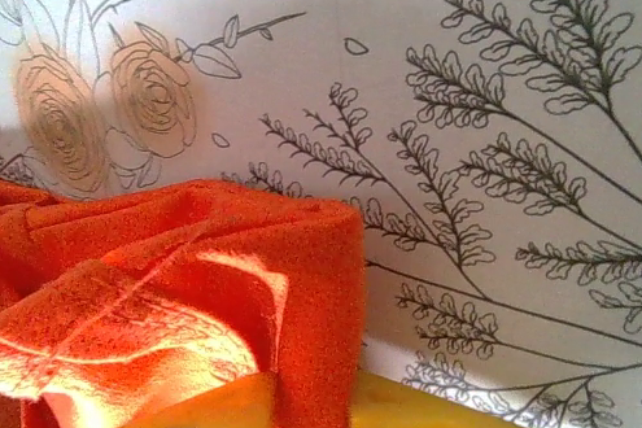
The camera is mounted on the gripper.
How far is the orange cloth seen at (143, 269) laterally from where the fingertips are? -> Something like 32 mm to the left.
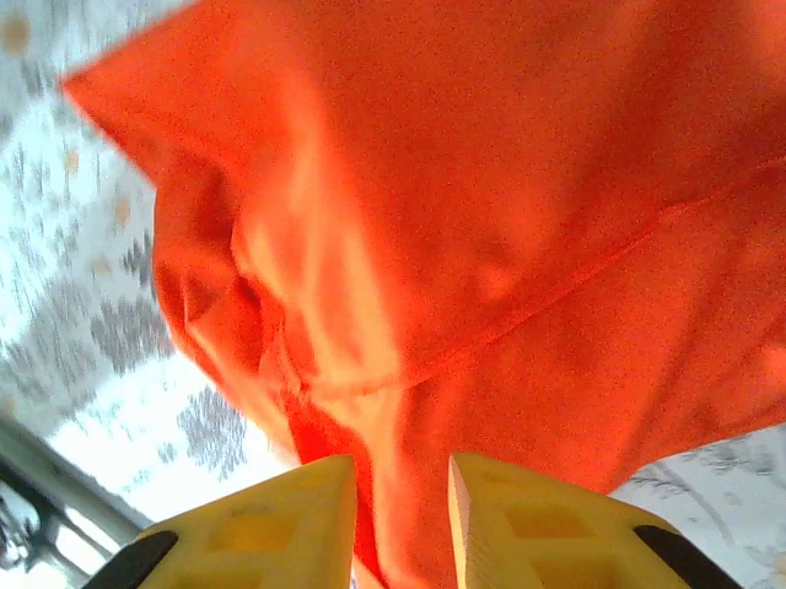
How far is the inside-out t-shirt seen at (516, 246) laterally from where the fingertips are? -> Something like 47 mm to the right.
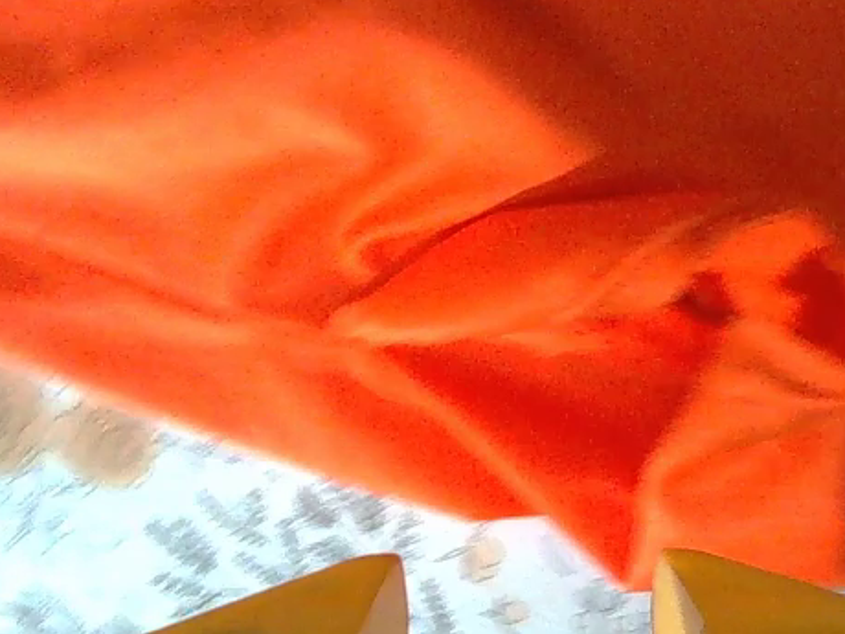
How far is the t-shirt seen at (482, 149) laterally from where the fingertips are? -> Something like 10 mm to the left.
